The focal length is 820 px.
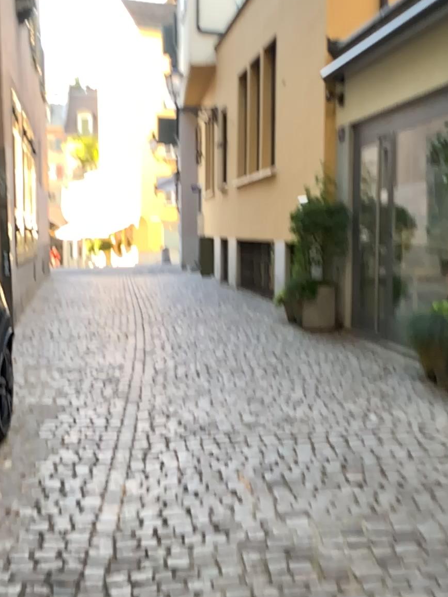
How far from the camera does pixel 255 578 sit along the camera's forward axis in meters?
2.97

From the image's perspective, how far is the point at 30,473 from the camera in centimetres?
422

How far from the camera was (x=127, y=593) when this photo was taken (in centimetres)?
289

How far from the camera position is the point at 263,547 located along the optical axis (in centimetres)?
324

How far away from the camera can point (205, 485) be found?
4026 millimetres
